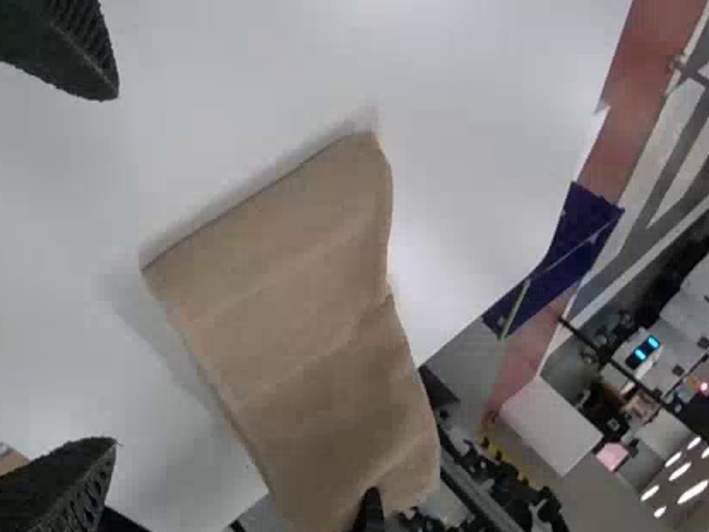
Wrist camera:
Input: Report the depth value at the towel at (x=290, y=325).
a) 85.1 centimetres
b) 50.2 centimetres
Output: b
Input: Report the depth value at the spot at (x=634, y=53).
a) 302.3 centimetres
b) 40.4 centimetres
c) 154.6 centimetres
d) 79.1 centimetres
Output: a
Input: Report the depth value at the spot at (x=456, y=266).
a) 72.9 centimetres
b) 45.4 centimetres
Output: a
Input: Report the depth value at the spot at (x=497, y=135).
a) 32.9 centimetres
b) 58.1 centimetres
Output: b
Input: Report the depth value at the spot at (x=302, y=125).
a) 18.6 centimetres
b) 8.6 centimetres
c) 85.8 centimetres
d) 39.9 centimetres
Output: d
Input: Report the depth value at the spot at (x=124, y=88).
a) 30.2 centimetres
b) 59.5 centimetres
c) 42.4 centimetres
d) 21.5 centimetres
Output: a
